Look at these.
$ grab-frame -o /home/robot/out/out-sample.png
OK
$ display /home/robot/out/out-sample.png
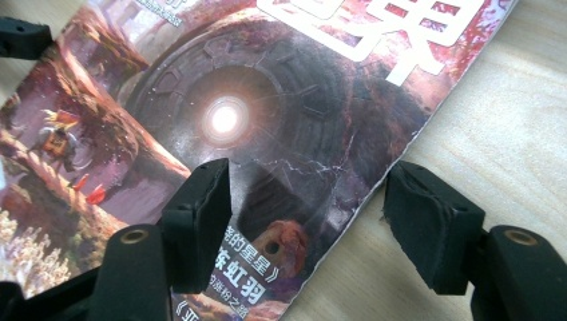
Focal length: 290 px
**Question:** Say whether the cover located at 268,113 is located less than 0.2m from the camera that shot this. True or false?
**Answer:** true

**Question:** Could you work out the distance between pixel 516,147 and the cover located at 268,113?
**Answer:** 0.093m

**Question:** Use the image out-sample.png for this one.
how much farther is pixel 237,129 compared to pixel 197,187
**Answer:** 0.049m

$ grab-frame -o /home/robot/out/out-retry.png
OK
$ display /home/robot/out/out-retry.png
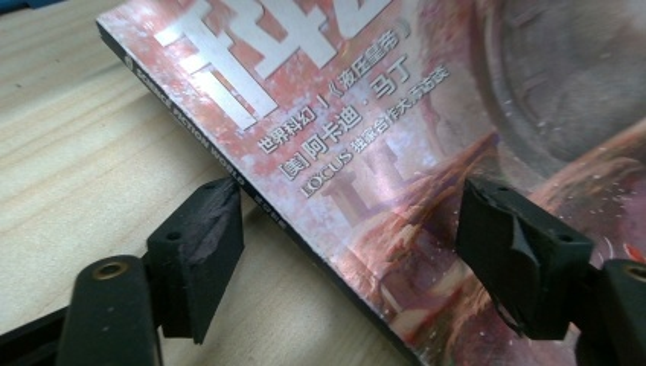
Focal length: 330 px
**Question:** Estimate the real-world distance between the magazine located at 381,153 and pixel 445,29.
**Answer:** 0.049m

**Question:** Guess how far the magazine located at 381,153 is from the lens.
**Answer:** 0.100m

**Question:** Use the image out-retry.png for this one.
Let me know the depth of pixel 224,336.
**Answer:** 0.093m

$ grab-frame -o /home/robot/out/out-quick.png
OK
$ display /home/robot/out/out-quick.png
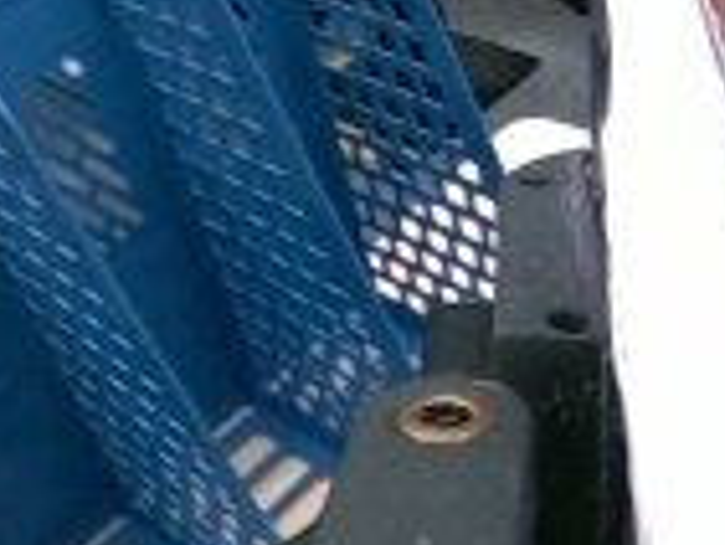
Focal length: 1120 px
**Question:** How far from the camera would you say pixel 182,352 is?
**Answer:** 0.551m

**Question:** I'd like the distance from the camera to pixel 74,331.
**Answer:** 0.442m

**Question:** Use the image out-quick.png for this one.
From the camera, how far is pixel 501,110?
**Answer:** 1.781m

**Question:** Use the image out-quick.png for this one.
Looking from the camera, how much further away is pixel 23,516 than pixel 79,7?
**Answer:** 0.079m

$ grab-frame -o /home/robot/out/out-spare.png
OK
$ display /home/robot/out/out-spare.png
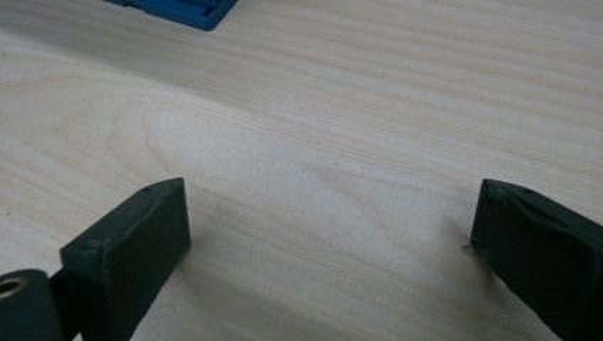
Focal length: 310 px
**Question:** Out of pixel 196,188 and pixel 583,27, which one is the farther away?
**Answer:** pixel 583,27

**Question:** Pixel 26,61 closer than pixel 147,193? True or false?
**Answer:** false

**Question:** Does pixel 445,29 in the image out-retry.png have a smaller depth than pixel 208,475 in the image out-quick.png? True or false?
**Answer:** true

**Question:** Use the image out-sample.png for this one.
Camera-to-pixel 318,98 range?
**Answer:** 0.121m

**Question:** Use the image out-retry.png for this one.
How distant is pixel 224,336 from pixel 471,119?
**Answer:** 0.102m

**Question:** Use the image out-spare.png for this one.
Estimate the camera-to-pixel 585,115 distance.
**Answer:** 0.122m

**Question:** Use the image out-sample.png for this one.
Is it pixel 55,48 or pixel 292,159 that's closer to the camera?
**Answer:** pixel 292,159

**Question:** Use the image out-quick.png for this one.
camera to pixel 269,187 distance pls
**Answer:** 0.447m

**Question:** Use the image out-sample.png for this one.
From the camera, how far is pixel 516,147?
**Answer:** 0.101m

